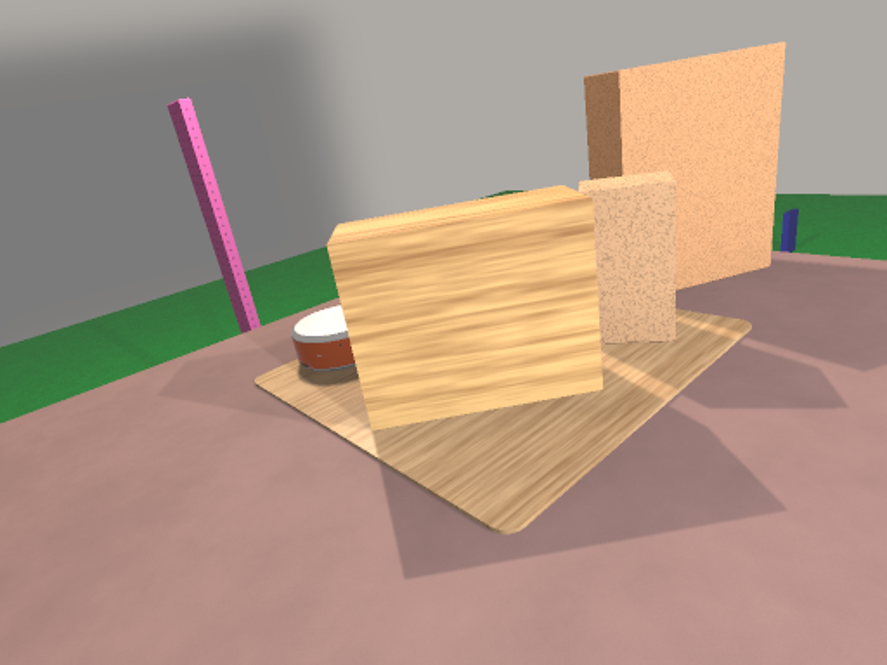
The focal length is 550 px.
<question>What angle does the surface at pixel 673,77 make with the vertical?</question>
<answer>Roughly 0°</answer>
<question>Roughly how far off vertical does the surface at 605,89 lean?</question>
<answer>Roughly 0°</answer>
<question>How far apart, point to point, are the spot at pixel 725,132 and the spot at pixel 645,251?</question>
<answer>Roughly 18 cm</answer>
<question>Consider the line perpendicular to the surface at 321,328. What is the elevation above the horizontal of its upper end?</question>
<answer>Roughly 89°</answer>
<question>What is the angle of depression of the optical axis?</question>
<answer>Roughly 22°</answer>
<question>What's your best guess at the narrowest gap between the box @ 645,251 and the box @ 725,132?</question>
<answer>Roughly 5 cm</answer>
